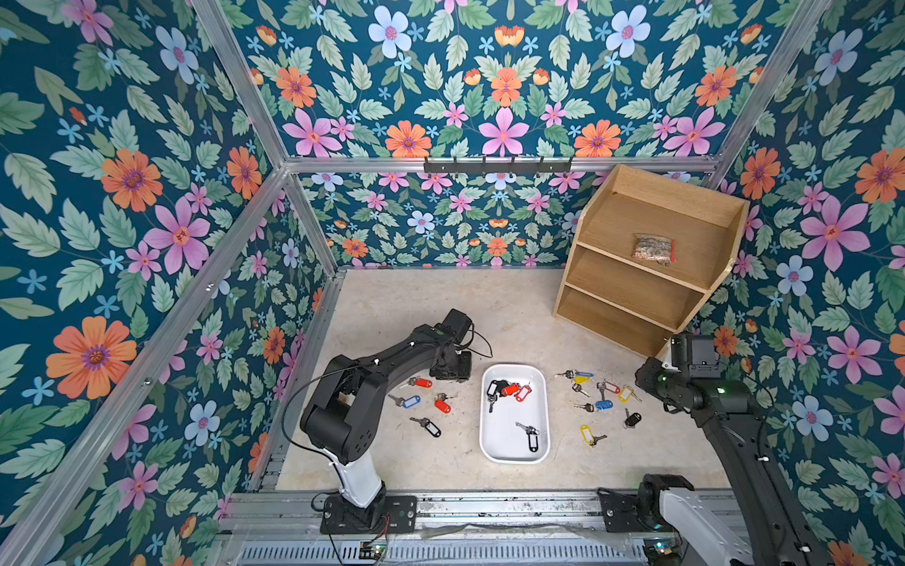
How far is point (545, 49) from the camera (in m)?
0.749
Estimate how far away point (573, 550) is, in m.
0.714
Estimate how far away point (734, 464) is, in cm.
46.9
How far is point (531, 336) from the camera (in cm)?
105.1
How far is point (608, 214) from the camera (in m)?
0.912
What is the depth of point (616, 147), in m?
0.932
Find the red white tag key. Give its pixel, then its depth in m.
(603, 386), 0.944 m
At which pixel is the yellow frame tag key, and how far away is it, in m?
(591, 439), 0.852 m
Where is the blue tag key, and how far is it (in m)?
(606, 404), 0.912 m
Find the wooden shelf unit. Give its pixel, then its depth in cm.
(649, 247), 79.9 cm
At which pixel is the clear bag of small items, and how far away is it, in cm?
(662, 250), 78.7 cm
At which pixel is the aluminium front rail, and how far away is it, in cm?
(235, 516), 76.6 cm
